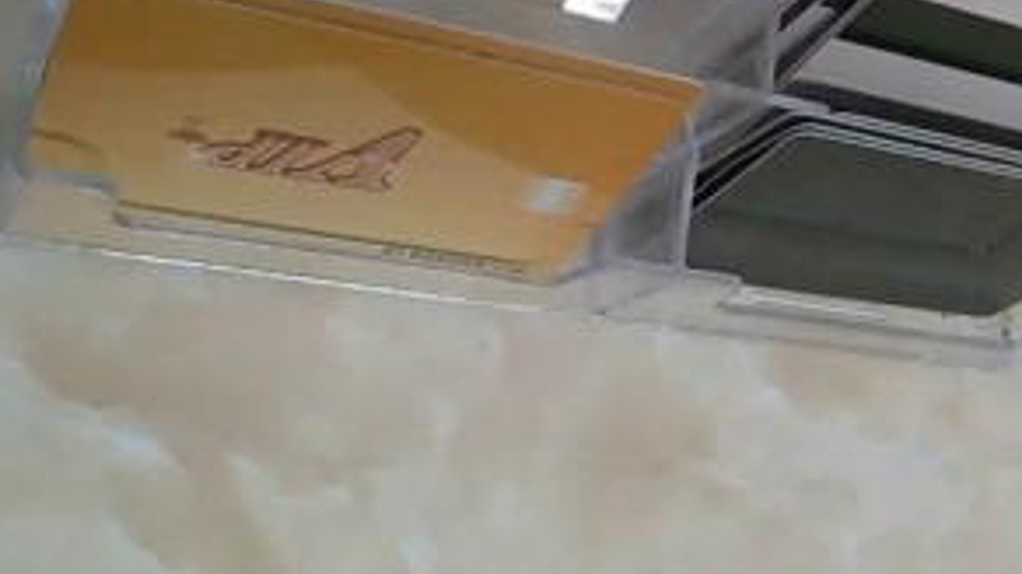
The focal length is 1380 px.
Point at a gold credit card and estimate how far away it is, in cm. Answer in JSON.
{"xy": [222, 103], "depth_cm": 18.3}
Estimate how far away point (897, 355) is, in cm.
27.4
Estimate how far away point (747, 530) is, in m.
0.251
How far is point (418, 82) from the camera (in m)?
0.187
